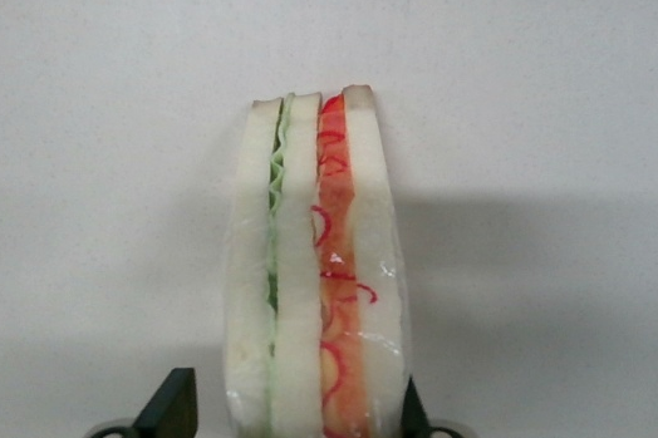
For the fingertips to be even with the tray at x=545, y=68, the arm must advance 3.8 centimetres.
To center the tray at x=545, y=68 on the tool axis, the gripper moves 9.4 centimetres right and 11.0 centimetres up.
